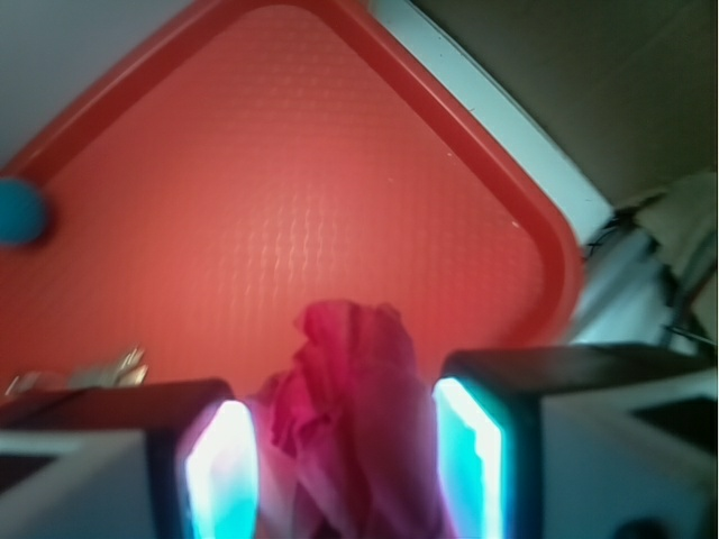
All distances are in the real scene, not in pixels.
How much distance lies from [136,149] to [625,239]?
1.042ft

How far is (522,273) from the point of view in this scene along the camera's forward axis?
0.762 ft

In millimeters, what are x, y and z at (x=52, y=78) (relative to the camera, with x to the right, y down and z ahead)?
(-188, -128, 220)

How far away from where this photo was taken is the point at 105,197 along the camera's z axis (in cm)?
22.6

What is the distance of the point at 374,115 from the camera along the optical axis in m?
0.23

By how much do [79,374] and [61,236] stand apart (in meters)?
0.09

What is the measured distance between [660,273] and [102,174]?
1.189 ft

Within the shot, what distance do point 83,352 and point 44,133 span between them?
141mm

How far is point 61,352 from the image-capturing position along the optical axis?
0.717ft

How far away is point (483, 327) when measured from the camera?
0.755 ft

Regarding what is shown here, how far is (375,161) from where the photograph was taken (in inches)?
9.19

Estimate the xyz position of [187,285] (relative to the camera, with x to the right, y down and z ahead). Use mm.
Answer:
(-94, 7, 225)

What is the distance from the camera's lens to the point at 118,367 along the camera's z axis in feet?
0.72

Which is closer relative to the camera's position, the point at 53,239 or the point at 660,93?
the point at 660,93

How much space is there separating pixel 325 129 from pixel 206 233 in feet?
0.32

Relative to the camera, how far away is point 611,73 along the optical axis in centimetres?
17.9

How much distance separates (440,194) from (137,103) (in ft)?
0.67

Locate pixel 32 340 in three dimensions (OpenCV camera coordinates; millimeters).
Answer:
(-195, 42, 218)

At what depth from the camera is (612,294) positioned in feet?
0.74

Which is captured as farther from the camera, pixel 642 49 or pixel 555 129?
pixel 555 129

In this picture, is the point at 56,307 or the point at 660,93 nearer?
the point at 660,93
